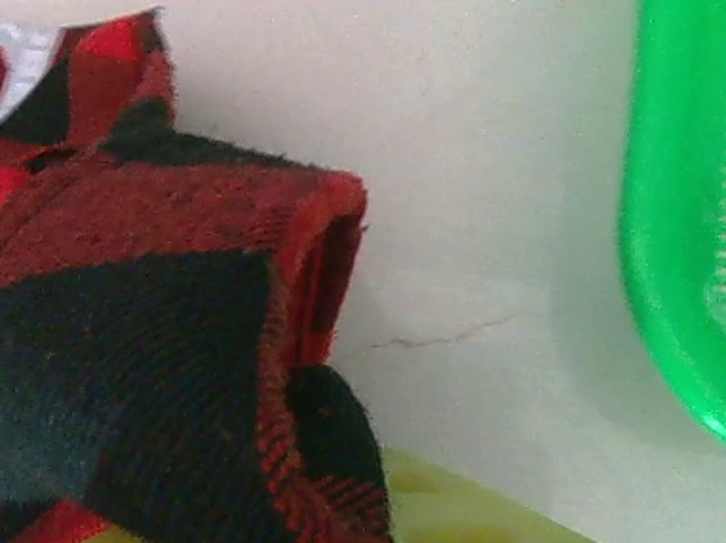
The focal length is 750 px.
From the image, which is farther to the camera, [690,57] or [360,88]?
[360,88]

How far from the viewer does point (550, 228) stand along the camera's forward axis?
11.57 inches

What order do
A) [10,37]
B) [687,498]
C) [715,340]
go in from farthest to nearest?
[10,37]
[687,498]
[715,340]

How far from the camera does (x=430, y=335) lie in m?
0.29

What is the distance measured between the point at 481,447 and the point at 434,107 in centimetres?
13.6

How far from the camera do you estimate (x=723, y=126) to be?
0.29m

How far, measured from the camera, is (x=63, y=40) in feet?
1.07

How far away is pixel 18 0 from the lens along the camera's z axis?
34.7 centimetres

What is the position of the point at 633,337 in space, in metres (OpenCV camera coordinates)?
(0.100, 0.024, 0.283)

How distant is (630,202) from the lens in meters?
0.20

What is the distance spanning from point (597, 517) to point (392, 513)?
0.23m

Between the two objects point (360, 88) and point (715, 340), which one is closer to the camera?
point (715, 340)

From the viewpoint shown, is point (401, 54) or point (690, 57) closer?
point (690, 57)

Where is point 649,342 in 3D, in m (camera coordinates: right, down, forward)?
(0.072, 0.018, 0.193)

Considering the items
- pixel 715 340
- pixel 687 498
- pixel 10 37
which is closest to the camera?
pixel 715 340

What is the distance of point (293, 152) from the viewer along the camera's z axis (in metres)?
0.31

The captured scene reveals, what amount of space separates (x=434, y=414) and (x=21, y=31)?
255 mm

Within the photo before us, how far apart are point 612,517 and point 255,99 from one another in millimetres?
216

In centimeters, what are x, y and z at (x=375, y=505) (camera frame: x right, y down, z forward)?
(0.1, 2.3, 7.6)

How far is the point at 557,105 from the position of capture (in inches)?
11.85

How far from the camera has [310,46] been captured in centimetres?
32.1

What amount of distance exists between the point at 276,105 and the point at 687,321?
19.4 cm

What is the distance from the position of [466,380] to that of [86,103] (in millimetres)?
185
